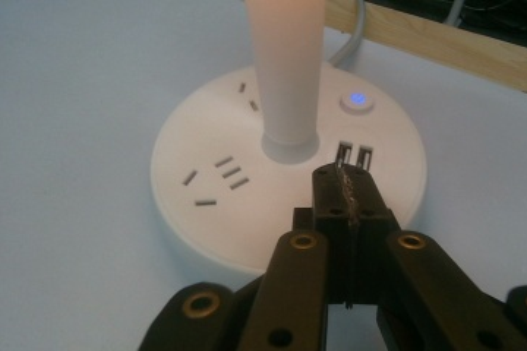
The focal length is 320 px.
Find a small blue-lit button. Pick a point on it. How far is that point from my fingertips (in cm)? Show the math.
Where the fingertips would meet: at (332, 193), depth ≈ 11.2 cm
Small blue-lit button: at (356, 101), depth ≈ 14.9 cm
Ahead = object depth - fingertip depth = 14.9 - 11.2 = 3.7 cm
Right of the fingertips ≈ 1.4 cm
Down from the fingertips ≈ -4.1 cm
Straight-line distance = √(ahead² + right² + down²) = √(3.7² + 1.4² + (-4.1)²) = 5.7 cm
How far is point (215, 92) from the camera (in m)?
0.152
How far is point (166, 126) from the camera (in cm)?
13.9
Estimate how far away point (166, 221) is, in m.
0.113
